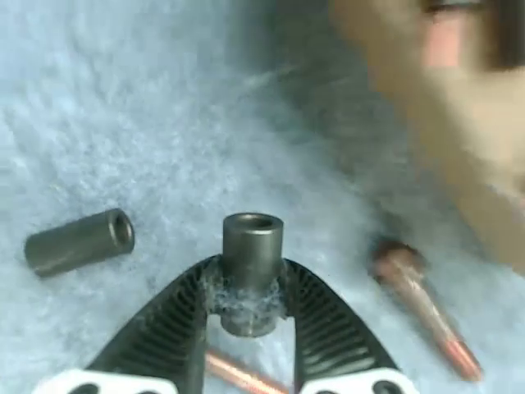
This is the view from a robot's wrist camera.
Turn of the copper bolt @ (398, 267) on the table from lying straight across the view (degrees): 58 degrees
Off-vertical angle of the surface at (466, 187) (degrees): 2 degrees
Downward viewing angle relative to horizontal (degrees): 80 degrees
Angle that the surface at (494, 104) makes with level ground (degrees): 1 degree
